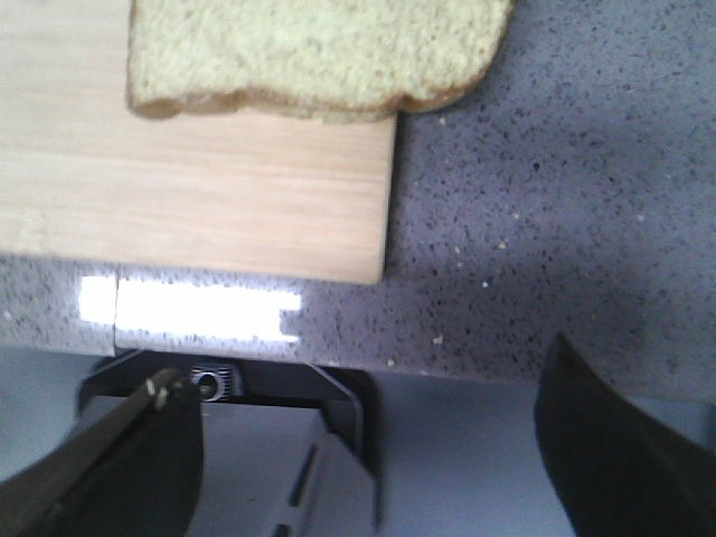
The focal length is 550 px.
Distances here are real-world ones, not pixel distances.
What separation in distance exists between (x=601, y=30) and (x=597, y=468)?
7.91 inches

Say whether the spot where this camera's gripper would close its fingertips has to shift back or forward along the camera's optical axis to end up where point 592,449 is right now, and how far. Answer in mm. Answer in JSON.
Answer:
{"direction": "back", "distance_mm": 25}

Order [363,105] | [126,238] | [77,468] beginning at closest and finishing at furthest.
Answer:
[77,468]
[363,105]
[126,238]

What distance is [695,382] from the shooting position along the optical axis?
0.757 ft

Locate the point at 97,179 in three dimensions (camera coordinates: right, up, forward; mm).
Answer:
(-104, 31, 225)

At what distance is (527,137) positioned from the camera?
0.23 metres

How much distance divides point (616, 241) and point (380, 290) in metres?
0.10

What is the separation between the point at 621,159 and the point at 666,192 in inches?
0.90

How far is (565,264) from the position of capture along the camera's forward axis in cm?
23.3

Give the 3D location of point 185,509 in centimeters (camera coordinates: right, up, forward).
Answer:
(-3.3, -4.9, 10.7)

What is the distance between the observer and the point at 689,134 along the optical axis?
0.23m

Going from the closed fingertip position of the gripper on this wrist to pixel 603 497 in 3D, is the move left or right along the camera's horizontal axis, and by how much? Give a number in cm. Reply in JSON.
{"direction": "right", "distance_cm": 3.7}

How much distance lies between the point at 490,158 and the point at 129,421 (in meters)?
0.18

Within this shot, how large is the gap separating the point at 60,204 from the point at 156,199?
0.04 m

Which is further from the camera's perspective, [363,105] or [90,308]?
[90,308]

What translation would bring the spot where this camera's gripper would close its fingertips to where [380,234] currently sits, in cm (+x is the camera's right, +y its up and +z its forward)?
(0.8, 4.0, 10.3)

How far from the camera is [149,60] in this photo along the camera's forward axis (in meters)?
0.21

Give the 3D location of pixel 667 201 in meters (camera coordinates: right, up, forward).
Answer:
(0.130, 0.022, 0.230)

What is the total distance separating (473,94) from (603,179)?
0.07 m

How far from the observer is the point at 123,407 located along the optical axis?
0.316 feet

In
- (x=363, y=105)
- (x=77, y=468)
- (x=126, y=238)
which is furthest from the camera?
(x=126, y=238)

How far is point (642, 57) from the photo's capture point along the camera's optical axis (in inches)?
9.07

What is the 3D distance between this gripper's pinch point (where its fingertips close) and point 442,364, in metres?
0.12

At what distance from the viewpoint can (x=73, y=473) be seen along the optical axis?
76 mm

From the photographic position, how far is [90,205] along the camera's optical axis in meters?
0.23

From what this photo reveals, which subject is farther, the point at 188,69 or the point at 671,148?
the point at 671,148
